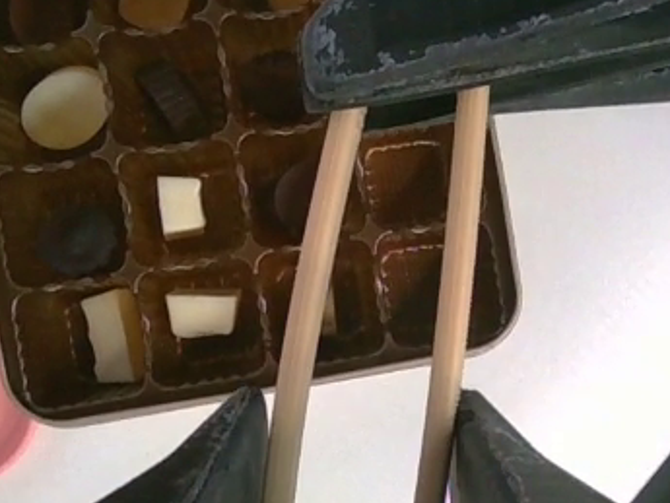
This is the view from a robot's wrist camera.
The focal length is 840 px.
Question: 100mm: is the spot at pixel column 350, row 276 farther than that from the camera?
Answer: yep

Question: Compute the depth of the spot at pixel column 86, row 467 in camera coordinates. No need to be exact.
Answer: 340mm

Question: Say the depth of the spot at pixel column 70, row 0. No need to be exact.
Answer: 322mm

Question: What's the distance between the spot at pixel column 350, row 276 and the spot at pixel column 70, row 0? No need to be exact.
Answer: 147mm

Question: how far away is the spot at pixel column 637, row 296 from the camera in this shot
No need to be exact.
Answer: 352mm

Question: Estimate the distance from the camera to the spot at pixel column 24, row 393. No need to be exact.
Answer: 290mm

